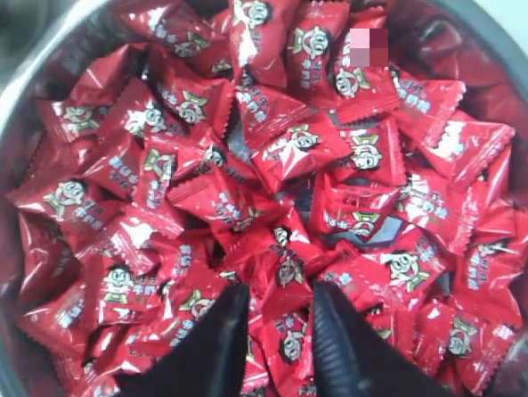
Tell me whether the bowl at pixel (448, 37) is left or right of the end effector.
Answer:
right
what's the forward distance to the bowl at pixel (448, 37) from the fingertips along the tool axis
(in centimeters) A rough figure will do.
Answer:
roughly 7 centimeters
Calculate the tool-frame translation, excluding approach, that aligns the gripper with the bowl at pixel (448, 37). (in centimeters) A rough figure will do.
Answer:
right 6 centimeters; up 7 centimeters
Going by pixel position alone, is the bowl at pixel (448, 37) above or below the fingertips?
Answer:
above
